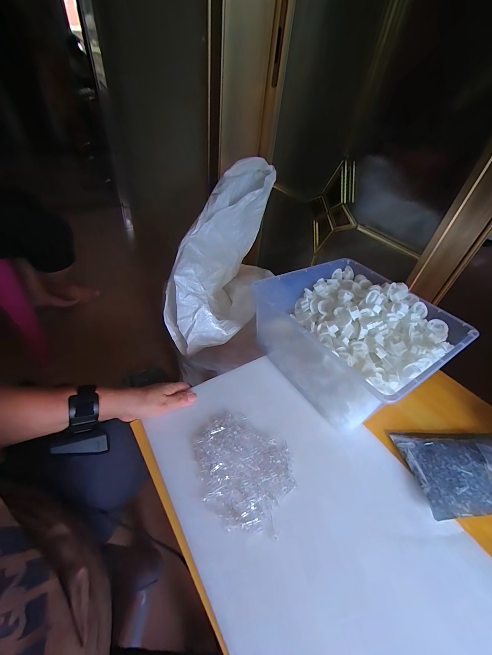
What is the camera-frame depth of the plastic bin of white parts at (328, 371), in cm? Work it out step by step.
Edges: (296, 270), (402, 399)
True size across the line of sight ~ 32.4 cm
Size in the image = sqrt((402 - 296)**2 + (399 - 270)**2) = 167 px
Focal length ~ 270 px
Depth = focal length * true size / size in the image = 270 * 32.4 / 167 = 52.4 cm
